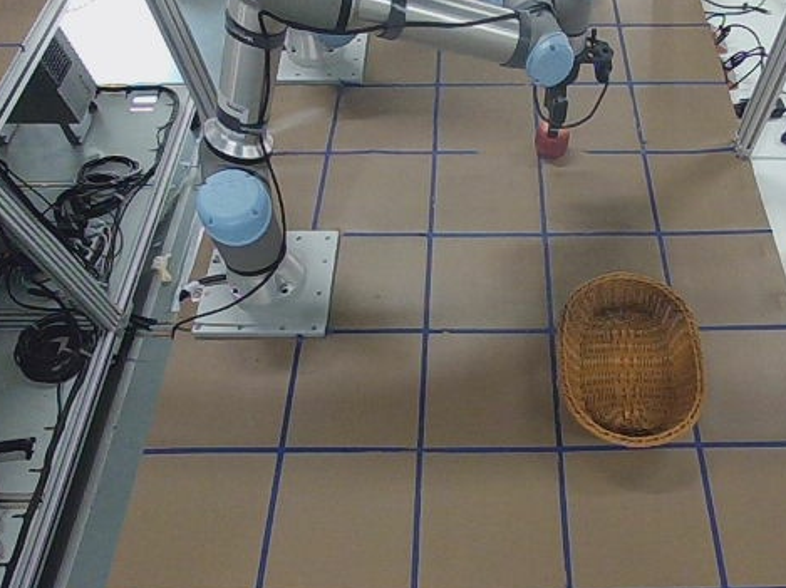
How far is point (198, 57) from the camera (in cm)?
120.0
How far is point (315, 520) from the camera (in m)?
1.00
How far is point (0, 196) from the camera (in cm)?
149.0
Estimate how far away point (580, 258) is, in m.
1.27
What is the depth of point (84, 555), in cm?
177.2
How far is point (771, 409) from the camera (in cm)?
108.9
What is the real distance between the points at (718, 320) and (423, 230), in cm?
62.2
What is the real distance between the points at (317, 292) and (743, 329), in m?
0.82
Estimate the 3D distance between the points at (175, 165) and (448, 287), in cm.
165.4
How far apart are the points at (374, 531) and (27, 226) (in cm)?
131.6
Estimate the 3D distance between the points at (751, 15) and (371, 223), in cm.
132.9
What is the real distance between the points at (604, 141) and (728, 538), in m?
0.92
